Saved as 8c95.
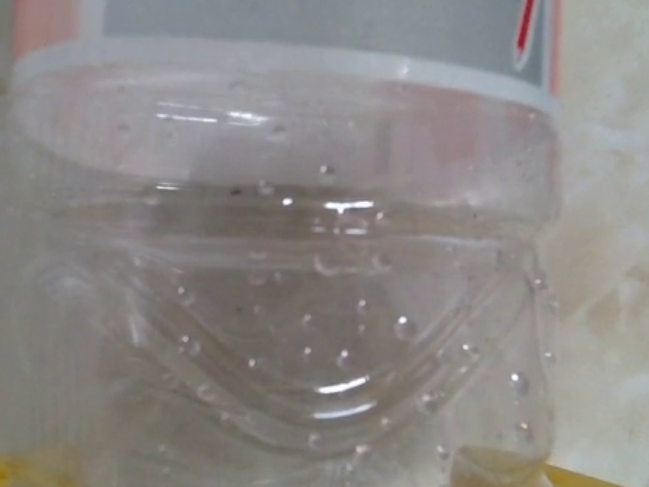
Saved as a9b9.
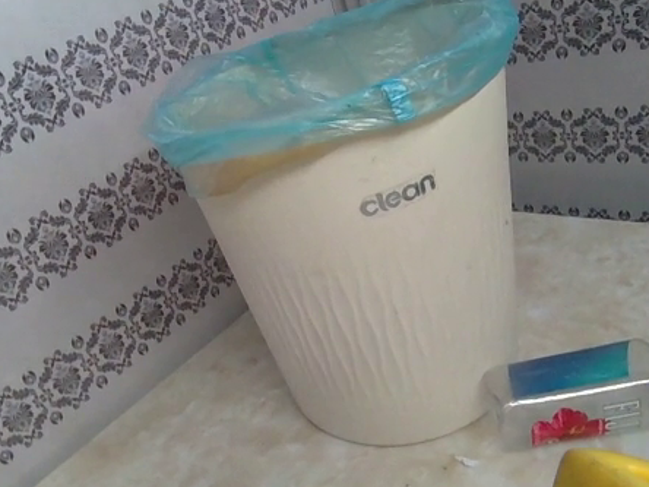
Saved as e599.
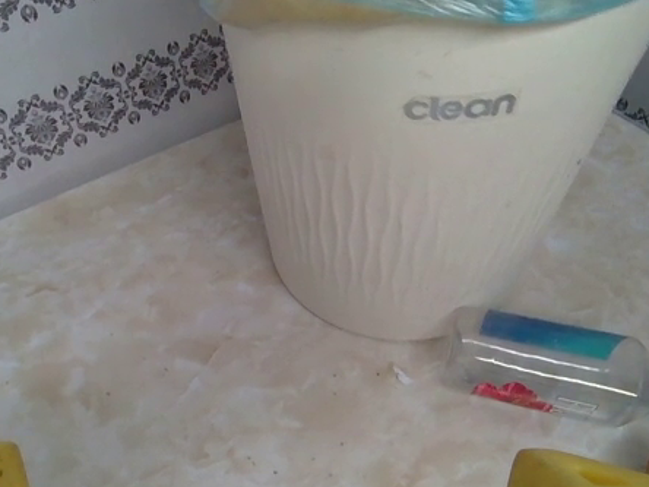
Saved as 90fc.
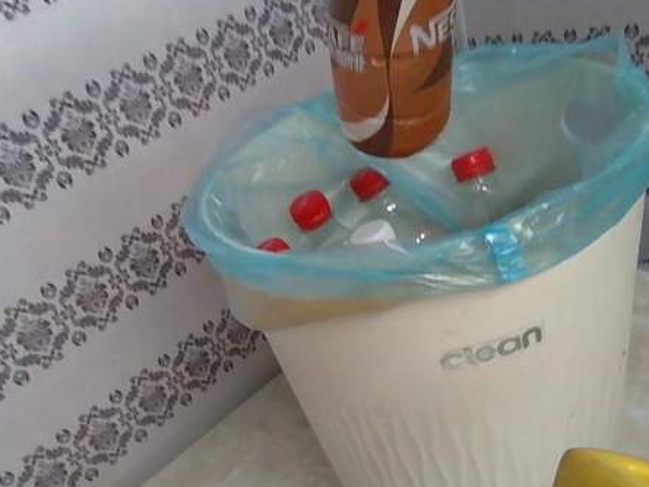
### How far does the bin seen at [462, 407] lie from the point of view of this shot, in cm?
30.8 cm.

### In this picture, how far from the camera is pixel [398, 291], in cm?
25.4 cm.

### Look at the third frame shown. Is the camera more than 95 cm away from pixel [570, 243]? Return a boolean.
False

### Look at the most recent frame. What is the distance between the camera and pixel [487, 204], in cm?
45.8 cm.

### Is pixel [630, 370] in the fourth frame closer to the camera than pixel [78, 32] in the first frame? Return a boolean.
False

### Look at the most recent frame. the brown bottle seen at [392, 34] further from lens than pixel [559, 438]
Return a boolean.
False

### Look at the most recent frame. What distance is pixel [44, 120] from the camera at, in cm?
45.5 cm.

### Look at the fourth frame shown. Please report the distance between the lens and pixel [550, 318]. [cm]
28.1 cm.

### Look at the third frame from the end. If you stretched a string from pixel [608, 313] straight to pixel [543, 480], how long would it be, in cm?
20.2 cm.

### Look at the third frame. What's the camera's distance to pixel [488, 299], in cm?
44.1 cm.

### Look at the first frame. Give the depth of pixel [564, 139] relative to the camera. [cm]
12.8 cm.

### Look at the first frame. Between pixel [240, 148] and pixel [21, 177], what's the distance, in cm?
4.3 cm.

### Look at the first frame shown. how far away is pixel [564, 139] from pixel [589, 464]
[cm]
6.9 cm.

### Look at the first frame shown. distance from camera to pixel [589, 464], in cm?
12.6 cm.

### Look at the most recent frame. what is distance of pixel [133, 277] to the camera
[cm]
53.5 cm.

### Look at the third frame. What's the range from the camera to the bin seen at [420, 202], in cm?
32.6 cm.

